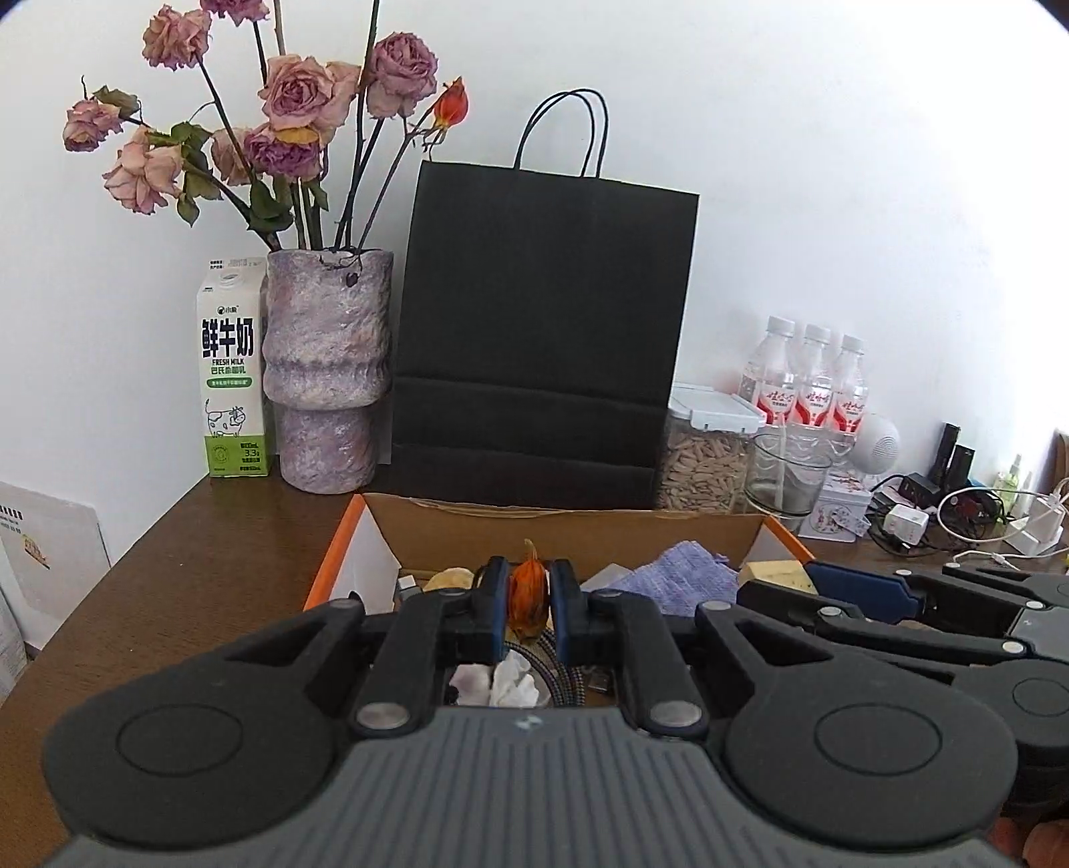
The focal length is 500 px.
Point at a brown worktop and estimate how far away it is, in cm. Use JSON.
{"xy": [201, 555], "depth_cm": 34.7}
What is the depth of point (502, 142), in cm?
45.9
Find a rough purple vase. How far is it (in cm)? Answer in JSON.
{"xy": [328, 374], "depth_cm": 42.2}
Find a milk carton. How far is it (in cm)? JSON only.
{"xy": [231, 374], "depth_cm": 43.9}
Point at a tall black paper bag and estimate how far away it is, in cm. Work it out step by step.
Location: (542, 334)
Edges: (399, 321), (675, 363)
Apparent size = sqrt((675 - 399)**2 + (363 - 321)**2) = 279 px
Actual size ~ 24.9 cm
Distance from the camera = focal length * actual size / apparent size = 500 * 24.9 / 279 = 44.6 cm
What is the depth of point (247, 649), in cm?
7.1
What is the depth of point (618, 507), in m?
0.49
